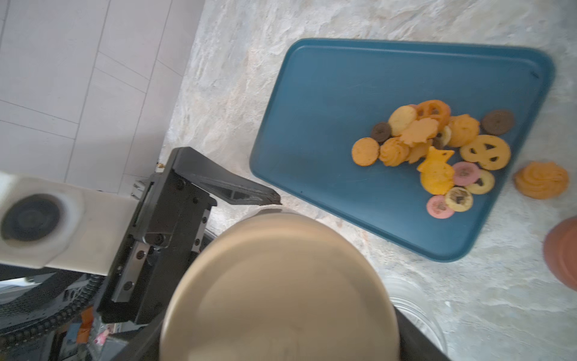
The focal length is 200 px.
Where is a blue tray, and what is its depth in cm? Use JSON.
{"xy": [327, 109], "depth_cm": 37.2}
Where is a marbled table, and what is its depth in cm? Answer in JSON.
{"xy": [249, 47], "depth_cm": 48.0}
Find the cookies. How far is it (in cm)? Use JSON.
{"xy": [437, 149], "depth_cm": 25.8}
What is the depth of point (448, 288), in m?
0.27
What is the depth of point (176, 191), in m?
0.15
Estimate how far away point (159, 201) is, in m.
0.14
